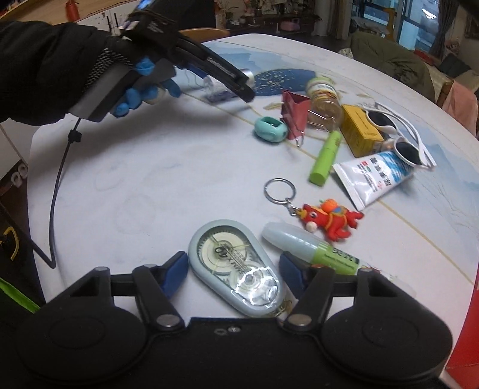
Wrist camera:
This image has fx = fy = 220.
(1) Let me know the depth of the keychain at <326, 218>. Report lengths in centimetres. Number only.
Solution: 17.9
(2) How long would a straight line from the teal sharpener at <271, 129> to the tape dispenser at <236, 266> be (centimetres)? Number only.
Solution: 15.7
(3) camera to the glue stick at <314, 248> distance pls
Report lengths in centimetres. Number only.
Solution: 15.6
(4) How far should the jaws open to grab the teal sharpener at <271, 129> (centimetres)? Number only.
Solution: 4.1
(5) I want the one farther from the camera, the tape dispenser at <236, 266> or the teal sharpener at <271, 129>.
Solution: teal sharpener
